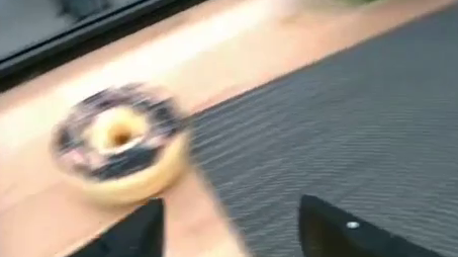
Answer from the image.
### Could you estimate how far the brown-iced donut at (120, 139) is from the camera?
19.4 centimetres from the camera.

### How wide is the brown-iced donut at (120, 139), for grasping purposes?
Looks like 7.5 centimetres.

